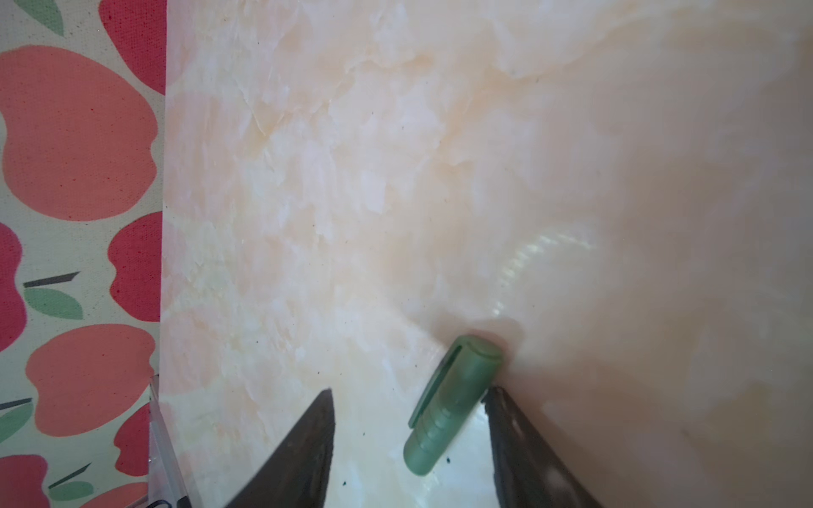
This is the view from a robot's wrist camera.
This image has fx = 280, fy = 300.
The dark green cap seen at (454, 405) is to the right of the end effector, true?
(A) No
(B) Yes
(B)
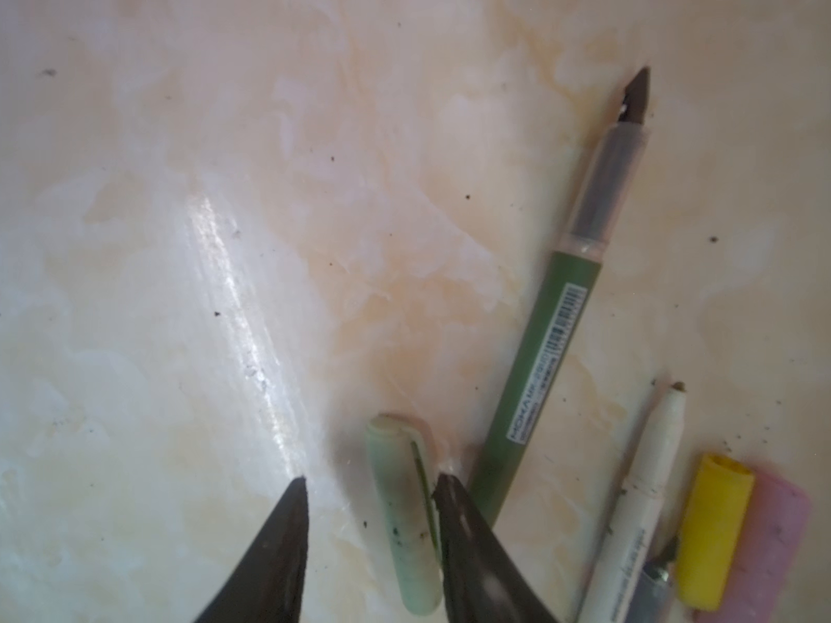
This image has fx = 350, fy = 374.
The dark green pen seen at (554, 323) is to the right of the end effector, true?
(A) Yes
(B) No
(A)
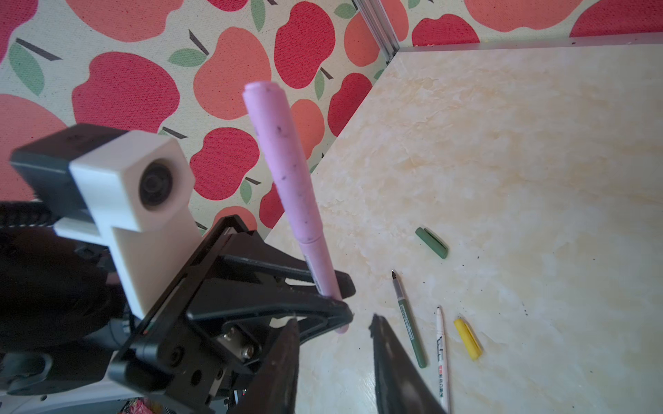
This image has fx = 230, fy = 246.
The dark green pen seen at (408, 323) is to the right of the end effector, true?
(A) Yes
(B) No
(A)
